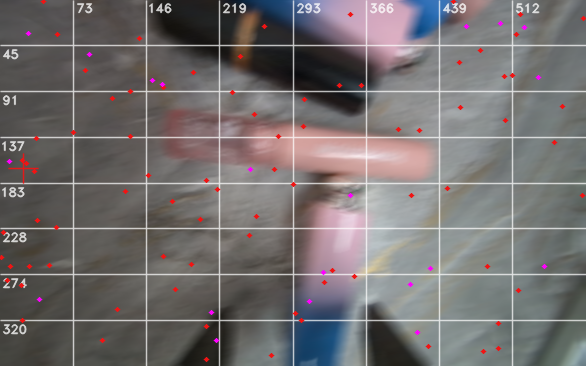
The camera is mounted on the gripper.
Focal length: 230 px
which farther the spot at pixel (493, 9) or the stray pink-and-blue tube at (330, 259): The spot at pixel (493, 9).
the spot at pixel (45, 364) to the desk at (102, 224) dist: 2.3 inches.
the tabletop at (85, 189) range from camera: 3.6 inches.
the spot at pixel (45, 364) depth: 3.7 inches.
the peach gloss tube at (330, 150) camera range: 3.4 inches.
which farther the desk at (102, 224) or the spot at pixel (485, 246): The spot at pixel (485, 246).
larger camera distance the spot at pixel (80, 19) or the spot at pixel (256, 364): The spot at pixel (256, 364).
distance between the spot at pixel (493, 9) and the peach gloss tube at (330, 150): 4.2 inches.
